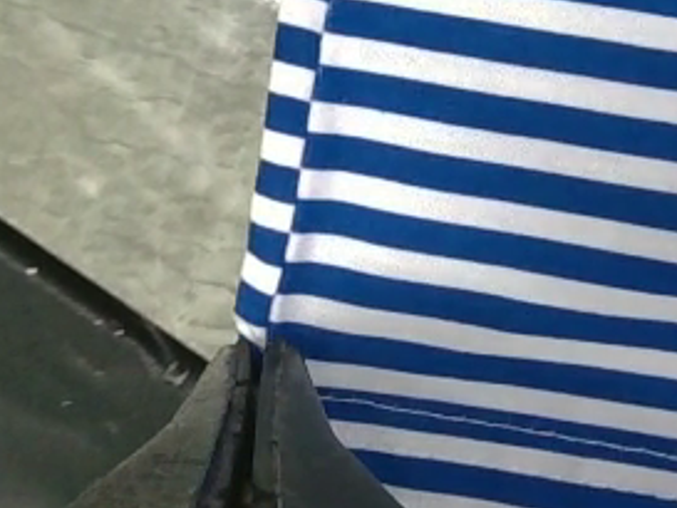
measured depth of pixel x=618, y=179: 0.148 m.
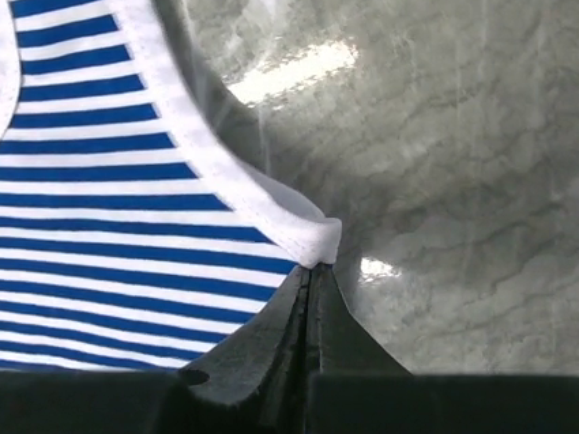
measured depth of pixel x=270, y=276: 0.175 m.
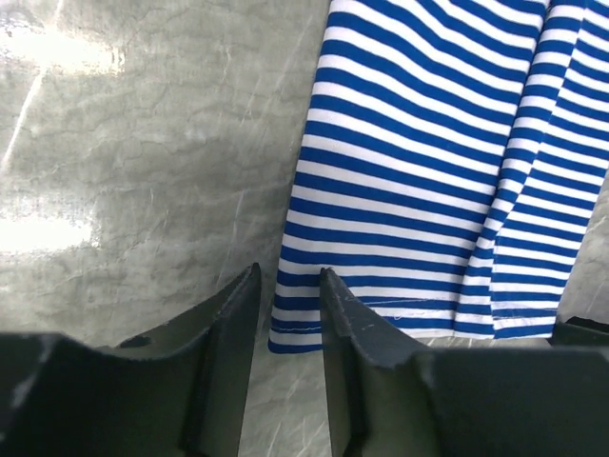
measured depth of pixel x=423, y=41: 0.154 m.
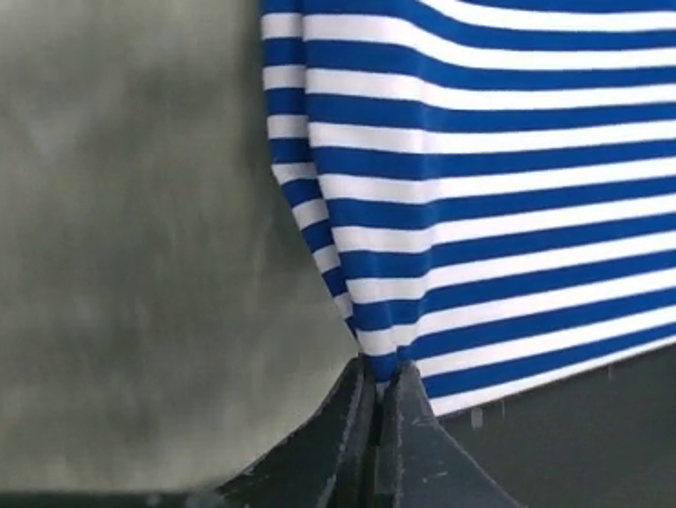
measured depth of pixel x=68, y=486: 0.169 m.
